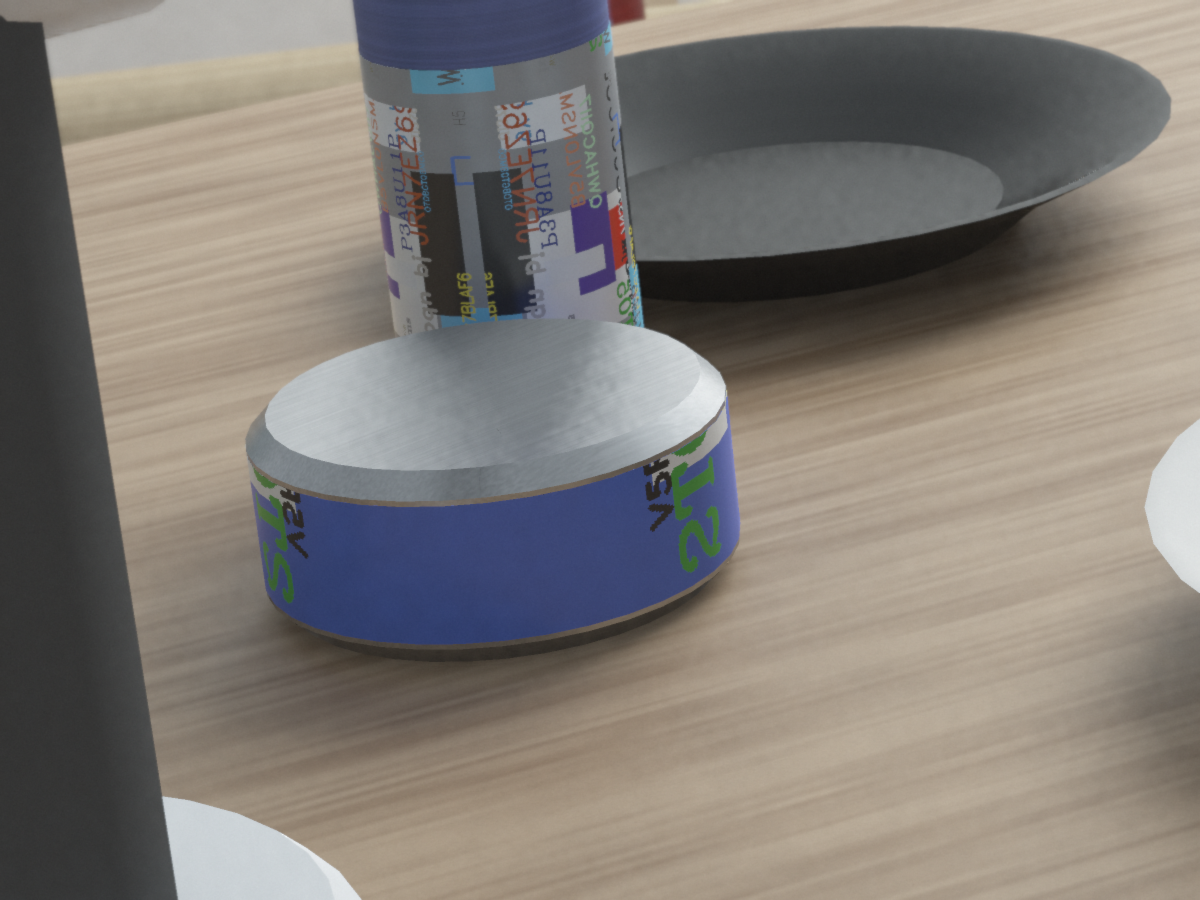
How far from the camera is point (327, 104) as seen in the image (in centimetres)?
109.7

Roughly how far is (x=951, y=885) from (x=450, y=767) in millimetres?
97

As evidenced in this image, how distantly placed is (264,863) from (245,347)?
334 mm

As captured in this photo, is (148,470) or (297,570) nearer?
(297,570)

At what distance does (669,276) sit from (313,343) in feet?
0.253

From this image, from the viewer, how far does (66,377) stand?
21.35 inches

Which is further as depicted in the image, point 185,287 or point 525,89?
point 185,287

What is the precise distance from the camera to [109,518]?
55.5cm

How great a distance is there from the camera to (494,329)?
2.641 ft

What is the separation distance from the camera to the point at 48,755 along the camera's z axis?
0.546 meters

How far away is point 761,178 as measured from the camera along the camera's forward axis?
3.228 ft

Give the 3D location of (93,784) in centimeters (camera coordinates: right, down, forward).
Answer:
(-6.3, 4.2, 55.3)

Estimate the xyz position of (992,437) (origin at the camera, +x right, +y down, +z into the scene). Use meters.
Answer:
(0.073, -0.002, 0.825)

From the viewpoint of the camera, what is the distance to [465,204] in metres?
0.822

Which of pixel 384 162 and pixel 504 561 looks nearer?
pixel 504 561

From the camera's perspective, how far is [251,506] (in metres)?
0.833

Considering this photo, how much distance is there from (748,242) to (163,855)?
391 millimetres
